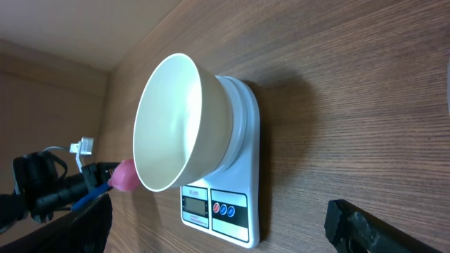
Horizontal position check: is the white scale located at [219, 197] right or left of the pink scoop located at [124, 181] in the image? right
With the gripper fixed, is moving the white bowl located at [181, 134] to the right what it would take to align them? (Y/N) Y
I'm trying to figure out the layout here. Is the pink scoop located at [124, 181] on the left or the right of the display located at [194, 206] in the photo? left
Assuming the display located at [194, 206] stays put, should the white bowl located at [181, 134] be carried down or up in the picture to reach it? down
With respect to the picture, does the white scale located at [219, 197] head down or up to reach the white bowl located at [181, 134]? up
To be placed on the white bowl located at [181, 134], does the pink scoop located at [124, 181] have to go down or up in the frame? up
